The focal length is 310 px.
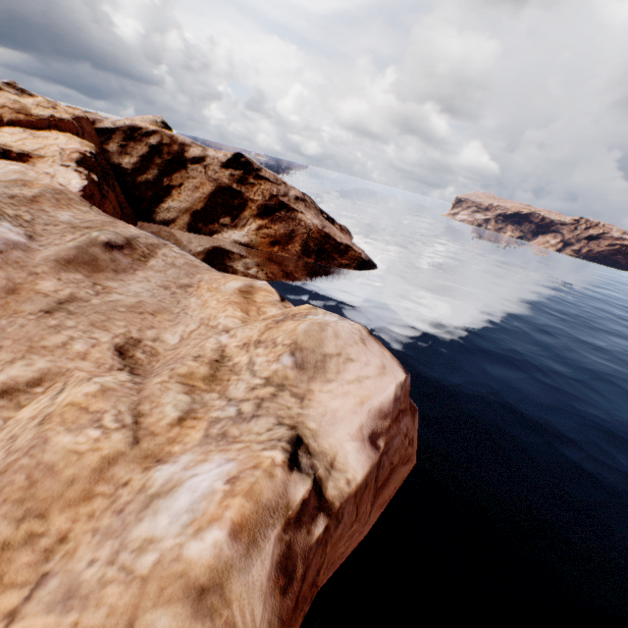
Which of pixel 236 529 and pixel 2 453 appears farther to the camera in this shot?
pixel 2 453

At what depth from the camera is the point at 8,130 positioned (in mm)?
24641

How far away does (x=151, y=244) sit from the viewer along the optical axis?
10227 mm

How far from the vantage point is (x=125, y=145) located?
36188 mm

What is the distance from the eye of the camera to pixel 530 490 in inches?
580

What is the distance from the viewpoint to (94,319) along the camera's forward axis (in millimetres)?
7656

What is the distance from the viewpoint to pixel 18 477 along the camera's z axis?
4.19m

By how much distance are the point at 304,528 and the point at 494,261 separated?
265 ft

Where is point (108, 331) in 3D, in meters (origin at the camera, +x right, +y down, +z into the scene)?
(-4.89, 0.41, 7.47)

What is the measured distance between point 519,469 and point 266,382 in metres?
16.2

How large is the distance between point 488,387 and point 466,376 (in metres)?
1.51

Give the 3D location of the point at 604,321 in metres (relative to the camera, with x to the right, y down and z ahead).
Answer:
(43.52, 1.10, 46.97)

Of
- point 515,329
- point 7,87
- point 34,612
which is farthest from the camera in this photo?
point 7,87

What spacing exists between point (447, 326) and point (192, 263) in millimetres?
26264

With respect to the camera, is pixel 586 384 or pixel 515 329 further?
pixel 515 329

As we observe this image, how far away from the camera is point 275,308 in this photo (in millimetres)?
9188

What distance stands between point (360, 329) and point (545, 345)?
33373mm

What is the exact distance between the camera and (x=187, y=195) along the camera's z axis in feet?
122

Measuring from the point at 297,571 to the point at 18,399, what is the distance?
5.81 metres

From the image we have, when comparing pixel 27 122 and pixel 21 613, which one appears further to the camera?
pixel 27 122

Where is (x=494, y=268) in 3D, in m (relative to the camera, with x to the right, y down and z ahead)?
(36.70, -9.30, 64.00)

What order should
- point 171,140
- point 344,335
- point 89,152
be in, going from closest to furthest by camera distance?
point 344,335
point 89,152
point 171,140

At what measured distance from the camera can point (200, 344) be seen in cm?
723
